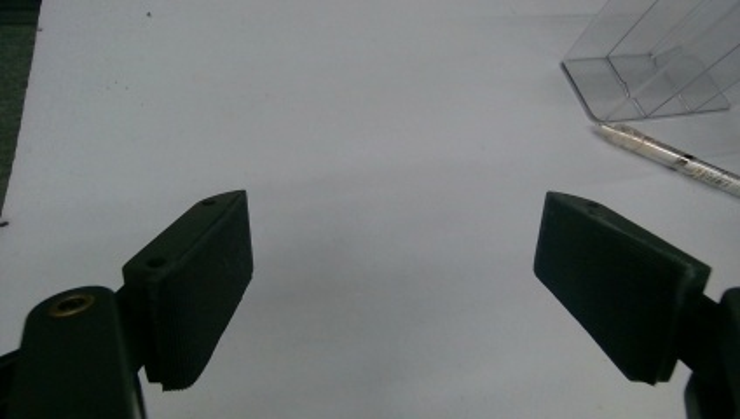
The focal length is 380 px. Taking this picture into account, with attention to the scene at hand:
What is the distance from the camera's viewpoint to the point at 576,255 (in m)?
0.092

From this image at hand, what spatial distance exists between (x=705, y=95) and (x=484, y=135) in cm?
17.0

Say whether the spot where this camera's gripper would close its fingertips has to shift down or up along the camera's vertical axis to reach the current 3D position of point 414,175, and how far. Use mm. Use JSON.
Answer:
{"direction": "up", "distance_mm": 22}

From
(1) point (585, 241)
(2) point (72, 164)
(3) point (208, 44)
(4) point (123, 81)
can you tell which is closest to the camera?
(1) point (585, 241)

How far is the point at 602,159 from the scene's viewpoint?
0.245 meters

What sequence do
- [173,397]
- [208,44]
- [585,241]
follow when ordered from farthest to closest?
[208,44] > [173,397] > [585,241]

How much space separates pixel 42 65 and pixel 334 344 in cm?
22.3

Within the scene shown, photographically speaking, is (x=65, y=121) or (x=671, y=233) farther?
(x=671, y=233)

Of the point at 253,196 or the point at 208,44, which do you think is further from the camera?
the point at 208,44

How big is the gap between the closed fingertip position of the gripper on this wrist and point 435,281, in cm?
9.2

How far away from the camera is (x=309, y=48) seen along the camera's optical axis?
0.812ft

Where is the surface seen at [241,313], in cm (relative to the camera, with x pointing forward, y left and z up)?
(17.3, 5.9, -4.7)

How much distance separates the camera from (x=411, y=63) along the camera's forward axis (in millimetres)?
255

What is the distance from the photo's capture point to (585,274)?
0.294 ft

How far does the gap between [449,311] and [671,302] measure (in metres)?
0.126

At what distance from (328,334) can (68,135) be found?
17.0 cm

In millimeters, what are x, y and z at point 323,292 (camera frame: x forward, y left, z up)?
(183, 23, -40)

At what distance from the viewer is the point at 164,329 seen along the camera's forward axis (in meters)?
0.065

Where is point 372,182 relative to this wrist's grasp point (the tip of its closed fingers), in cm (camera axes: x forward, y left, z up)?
(10.1, 0.9, 1.7)

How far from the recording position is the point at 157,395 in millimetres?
155

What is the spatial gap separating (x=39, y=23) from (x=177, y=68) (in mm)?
85

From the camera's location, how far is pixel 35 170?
0.611ft

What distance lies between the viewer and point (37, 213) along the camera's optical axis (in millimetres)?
178

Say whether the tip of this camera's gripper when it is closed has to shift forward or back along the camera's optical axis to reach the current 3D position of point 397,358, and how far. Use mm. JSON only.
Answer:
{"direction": "forward", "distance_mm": 64}

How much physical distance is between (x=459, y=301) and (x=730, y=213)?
0.649 ft

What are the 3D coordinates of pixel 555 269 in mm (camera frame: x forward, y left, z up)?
(100, -49, -16)
